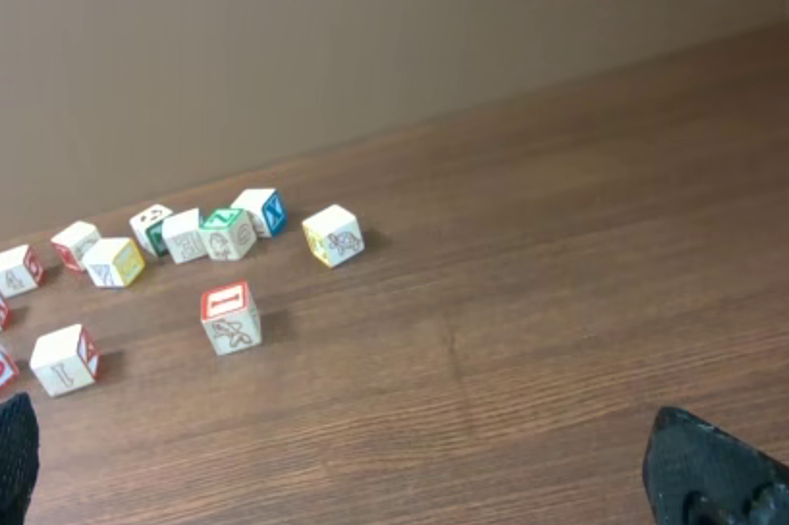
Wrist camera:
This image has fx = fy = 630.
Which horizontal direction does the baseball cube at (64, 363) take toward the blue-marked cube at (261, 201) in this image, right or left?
right

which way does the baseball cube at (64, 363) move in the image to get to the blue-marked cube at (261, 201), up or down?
up

